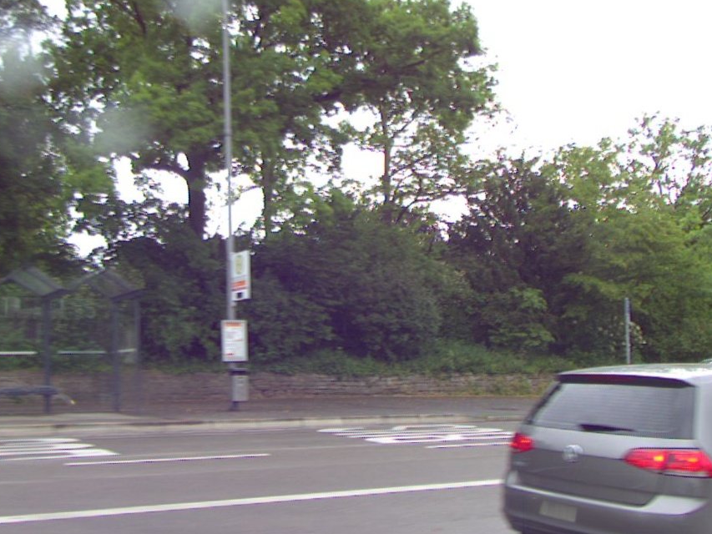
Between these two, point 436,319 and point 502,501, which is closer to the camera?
point 502,501

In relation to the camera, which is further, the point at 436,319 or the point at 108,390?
the point at 436,319

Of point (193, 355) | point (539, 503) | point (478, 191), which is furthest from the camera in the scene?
point (478, 191)

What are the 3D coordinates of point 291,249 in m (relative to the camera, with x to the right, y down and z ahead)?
(-2.01, -0.48, 25.37)

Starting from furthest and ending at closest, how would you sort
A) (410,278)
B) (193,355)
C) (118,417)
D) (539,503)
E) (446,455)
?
(410,278)
(193,355)
(118,417)
(446,455)
(539,503)

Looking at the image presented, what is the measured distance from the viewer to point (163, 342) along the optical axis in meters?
23.6

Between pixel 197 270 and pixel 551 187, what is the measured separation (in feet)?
47.5

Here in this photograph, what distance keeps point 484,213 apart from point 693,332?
9.56 meters

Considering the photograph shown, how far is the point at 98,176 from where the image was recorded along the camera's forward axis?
19.5 m

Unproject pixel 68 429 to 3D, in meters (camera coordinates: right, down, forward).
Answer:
(-4.92, 2.65, 13.44)

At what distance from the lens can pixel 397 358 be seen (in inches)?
1092

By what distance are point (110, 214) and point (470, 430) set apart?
71.5 ft

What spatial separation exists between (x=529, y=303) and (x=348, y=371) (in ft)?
26.6

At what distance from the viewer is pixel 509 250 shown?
1272 inches

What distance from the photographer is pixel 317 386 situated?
2508 cm

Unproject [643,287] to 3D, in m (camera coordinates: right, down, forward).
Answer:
(10.77, 0.84, 32.66)

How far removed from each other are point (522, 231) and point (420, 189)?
7.99 m

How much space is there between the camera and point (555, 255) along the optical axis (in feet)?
104

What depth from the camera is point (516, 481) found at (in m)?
4.37

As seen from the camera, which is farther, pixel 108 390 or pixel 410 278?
pixel 410 278

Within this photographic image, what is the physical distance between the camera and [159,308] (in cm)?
2334

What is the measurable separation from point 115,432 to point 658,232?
24504 mm

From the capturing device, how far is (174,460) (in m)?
10.5
